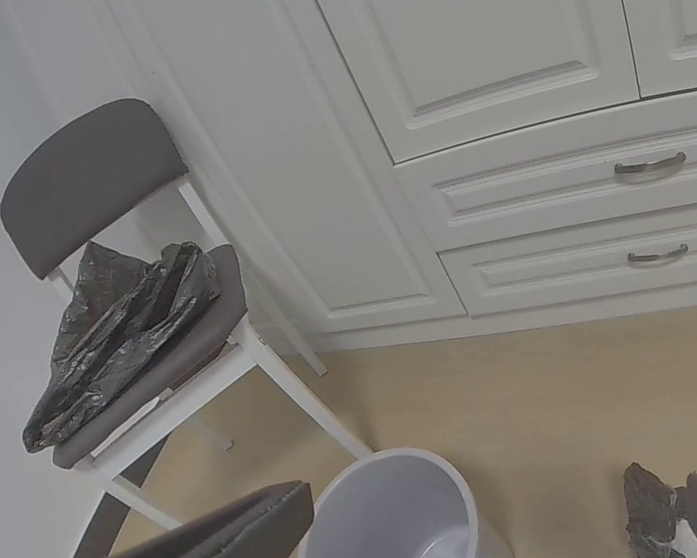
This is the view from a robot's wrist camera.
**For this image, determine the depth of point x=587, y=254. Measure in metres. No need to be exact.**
0.62

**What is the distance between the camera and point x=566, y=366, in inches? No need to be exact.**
27

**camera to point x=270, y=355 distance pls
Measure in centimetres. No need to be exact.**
61

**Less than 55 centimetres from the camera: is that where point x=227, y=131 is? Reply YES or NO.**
NO

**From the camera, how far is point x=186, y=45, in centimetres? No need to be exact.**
68

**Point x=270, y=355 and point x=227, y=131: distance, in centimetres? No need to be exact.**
43

